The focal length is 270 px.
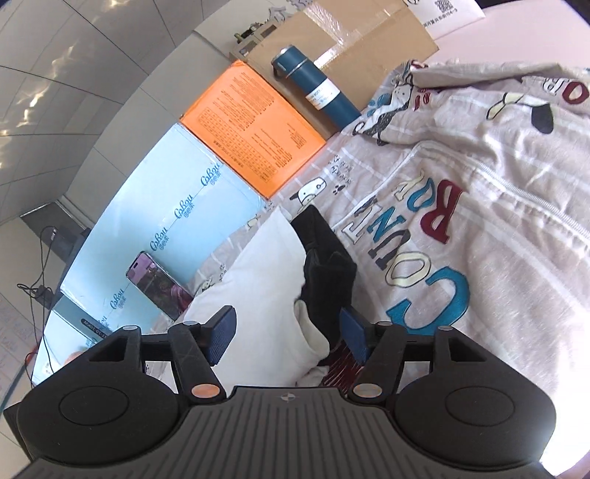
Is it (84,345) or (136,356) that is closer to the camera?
(136,356)

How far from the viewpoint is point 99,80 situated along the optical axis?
2248 mm

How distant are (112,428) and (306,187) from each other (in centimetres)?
43.1

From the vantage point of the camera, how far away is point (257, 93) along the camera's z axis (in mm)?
553

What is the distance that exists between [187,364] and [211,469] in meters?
0.037

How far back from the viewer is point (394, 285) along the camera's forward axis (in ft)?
0.620

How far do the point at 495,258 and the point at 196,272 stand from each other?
0.553m

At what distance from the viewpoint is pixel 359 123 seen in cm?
48.7

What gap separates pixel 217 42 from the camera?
10.675 ft

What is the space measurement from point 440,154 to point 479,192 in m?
0.086

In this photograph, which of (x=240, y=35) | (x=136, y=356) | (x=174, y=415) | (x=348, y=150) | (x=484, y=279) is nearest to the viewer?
(x=174, y=415)

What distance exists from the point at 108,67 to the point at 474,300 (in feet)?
11.893

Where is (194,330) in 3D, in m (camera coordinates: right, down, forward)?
(-0.035, 0.033, 0.099)

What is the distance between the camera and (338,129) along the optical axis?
55.8 centimetres

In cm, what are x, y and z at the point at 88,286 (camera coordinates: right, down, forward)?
(-45.3, 9.3, 51.2)

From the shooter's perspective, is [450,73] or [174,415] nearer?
[174,415]

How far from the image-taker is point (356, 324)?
10.4cm

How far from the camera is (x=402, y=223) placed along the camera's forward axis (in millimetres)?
227

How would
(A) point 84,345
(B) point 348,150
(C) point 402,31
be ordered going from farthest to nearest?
(A) point 84,345 > (C) point 402,31 > (B) point 348,150

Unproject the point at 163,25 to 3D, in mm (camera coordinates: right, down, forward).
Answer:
(-1517, -2741, 2347)

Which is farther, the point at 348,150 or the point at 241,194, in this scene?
the point at 241,194

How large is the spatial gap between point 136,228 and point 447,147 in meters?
0.570

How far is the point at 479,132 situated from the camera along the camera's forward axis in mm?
170
